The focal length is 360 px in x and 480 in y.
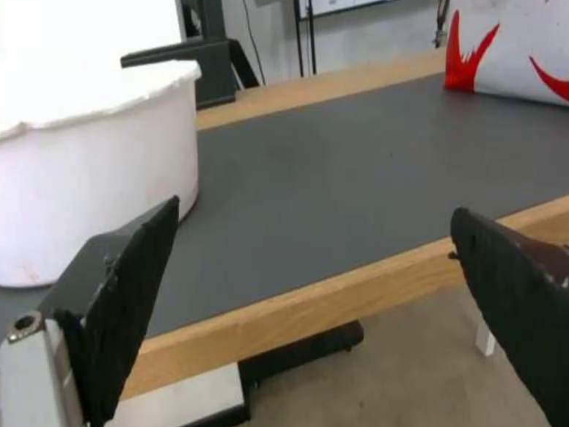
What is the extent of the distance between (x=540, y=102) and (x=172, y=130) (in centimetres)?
43.3

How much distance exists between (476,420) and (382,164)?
3.174 feet

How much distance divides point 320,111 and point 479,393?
0.955 m

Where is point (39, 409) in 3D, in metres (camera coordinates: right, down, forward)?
(-0.042, 0.026, 0.061)

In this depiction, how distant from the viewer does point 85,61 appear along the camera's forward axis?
2.476 ft

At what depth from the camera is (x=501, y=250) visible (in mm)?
99

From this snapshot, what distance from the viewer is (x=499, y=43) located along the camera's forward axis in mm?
445

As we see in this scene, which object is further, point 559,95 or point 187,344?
point 559,95

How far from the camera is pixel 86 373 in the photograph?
7.8cm

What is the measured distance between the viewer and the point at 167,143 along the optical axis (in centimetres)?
27.3

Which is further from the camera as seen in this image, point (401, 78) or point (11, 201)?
point (401, 78)

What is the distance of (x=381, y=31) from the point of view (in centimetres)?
351.8

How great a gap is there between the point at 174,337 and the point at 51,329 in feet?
0.479

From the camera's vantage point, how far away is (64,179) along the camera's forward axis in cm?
22.9

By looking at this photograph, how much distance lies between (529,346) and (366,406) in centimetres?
116.2

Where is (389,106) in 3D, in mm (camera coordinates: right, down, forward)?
(156, -119, 528)

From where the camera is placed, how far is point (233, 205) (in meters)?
0.335

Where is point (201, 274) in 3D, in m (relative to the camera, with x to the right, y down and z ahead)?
(-0.059, 0.033, 0.256)

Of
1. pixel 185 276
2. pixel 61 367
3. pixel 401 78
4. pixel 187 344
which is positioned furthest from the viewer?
pixel 401 78

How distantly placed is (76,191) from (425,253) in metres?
0.236

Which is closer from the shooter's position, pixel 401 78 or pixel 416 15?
pixel 401 78

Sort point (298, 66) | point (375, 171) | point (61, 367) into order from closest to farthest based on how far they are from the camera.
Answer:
point (61, 367), point (375, 171), point (298, 66)

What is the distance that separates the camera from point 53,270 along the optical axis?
9.95 inches
